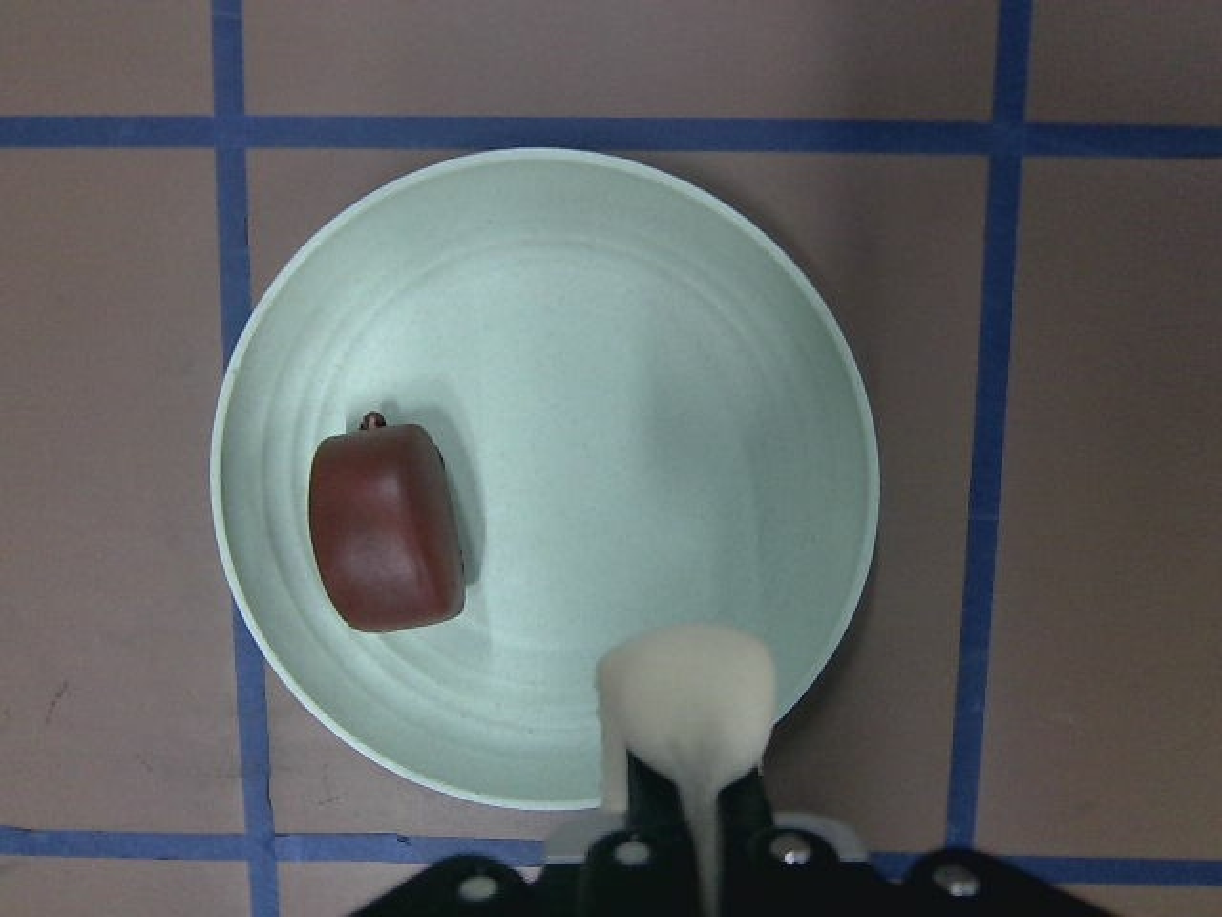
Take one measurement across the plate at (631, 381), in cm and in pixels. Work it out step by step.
True span ≈ 19.5 cm
Edges: (241, 612), (836, 330)
Span in the image = √((836 - 241)² + (612 - 330)²) = 658 px
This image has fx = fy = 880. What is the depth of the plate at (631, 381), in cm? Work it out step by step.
Depth = focal length · true span / span in the image = 880 · 19.5 / 658 = 26.1 cm
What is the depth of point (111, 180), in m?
0.278
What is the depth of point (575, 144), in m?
0.272
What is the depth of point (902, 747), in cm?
29.4
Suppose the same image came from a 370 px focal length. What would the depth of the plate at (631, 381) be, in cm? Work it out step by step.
Depth = focal length · true span / span in the image = 370 · 19.5 / 658 = 11.0 cm
